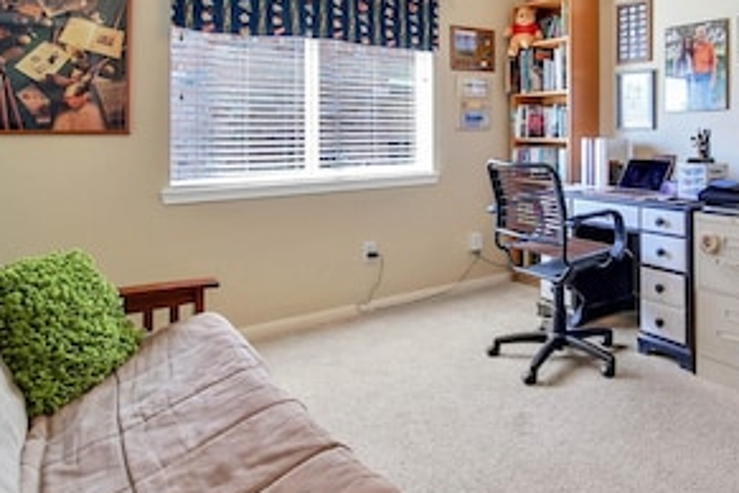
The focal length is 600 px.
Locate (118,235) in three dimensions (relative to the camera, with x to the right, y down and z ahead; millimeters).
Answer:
(-1058, -109, 3172)

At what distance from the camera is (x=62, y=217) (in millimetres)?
3064

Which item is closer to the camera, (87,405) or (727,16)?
(87,405)

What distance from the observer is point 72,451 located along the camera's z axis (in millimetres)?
1560

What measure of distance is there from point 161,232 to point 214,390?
5.73 feet

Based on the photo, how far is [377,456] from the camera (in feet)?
7.44

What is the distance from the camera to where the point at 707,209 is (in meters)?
2.38

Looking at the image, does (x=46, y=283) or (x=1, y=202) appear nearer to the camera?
(x=46, y=283)

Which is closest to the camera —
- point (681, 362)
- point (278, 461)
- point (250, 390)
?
point (278, 461)

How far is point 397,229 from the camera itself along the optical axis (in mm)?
3758

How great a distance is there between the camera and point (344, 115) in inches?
141

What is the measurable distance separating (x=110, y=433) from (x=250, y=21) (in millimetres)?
2210

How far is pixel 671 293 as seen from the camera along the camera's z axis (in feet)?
8.52

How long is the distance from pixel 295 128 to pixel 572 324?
6.06 feet

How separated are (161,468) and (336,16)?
8.41 ft

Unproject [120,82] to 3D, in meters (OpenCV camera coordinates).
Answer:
(-1.06, -0.79, 3.03)

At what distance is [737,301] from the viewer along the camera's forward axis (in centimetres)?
228

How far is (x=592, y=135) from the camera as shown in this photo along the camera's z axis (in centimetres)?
363

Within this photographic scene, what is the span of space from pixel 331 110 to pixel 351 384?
155cm

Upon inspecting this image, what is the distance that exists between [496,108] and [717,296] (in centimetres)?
205

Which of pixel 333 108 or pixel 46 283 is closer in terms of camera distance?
pixel 46 283

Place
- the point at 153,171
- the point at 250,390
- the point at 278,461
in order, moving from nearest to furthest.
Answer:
the point at 278,461
the point at 250,390
the point at 153,171

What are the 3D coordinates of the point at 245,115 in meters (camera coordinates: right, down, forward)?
(-0.60, -0.72, 3.36)
